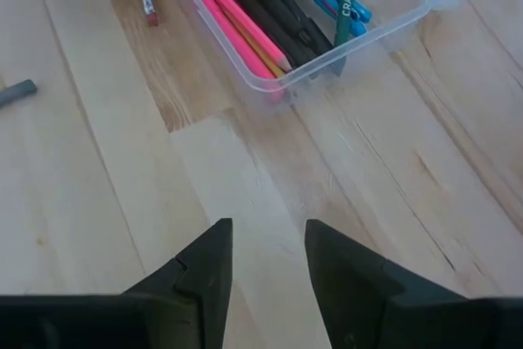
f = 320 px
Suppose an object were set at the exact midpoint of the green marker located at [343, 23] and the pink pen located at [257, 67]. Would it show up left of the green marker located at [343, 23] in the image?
Yes.
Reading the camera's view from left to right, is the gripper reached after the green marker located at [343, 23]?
No.
